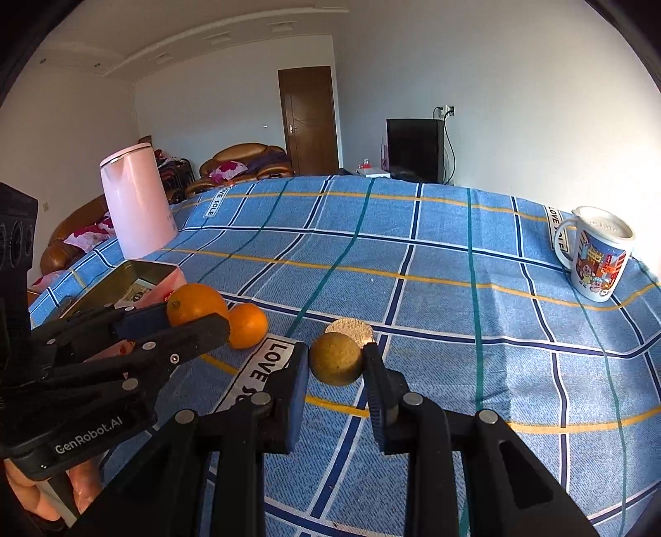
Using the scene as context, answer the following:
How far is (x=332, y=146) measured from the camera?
3945mm

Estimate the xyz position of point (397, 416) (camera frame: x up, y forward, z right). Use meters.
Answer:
(-0.042, 0.073, 0.021)

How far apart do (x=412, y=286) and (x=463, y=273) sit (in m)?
0.065

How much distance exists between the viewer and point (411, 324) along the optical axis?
20.5 cm

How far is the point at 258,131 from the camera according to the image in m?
3.470

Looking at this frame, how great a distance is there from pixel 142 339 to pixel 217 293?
53 mm

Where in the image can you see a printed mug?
(597,252)

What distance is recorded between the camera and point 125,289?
0.280 m

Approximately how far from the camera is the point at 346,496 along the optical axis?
102 mm

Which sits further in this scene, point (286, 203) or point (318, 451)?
point (286, 203)

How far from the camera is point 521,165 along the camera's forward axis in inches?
34.21

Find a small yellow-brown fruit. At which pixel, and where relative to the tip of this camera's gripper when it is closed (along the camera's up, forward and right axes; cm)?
(336, 358), offset (0.5, -2.3, 0.0)

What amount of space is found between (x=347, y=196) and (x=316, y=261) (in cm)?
14.1

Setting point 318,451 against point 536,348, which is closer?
point 318,451

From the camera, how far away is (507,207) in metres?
0.299

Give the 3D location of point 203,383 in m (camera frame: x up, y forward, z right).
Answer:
(-0.076, 0.168, -0.101)

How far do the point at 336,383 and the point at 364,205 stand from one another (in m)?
0.308

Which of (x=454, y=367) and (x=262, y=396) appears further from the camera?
(x=454, y=367)

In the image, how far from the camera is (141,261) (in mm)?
264

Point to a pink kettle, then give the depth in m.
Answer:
(139, 205), 0.351 m
